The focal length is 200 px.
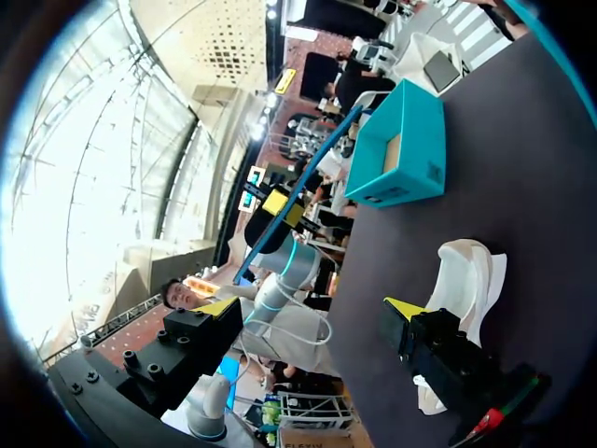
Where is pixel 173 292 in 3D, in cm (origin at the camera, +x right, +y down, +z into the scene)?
(-80.7, 36.5, 88.9)

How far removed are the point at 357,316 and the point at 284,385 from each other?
6.459 ft

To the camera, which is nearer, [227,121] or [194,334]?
[194,334]

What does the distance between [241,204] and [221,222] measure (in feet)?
3.425

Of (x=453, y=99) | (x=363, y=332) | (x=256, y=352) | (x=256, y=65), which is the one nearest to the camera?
(x=453, y=99)

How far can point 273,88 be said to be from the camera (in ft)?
16.691

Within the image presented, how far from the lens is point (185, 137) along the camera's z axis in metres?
4.691

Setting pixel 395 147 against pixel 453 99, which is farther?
pixel 395 147

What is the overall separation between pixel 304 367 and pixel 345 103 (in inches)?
89.22

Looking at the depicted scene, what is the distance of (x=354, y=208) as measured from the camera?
97.38 inches

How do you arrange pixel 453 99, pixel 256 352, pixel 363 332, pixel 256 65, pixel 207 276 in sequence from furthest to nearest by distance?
pixel 207 276 → pixel 256 65 → pixel 256 352 → pixel 363 332 → pixel 453 99

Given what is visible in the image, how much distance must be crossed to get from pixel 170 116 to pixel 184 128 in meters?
0.733

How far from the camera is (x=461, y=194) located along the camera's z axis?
0.318 meters

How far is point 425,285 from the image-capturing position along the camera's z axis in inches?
14.52

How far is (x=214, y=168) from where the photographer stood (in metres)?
5.853

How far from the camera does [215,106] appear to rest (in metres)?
4.818

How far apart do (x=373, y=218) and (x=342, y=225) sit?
1962 mm

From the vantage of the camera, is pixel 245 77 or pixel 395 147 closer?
pixel 395 147

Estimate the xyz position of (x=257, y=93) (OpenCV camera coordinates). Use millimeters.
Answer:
(-1793, -4487, 5190)

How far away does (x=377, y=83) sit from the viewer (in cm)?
148.8

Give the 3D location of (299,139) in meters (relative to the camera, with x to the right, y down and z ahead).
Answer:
(-0.310, -2.268, 4.584)

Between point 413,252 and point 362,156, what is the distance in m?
0.442

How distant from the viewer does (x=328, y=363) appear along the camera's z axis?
88.3cm
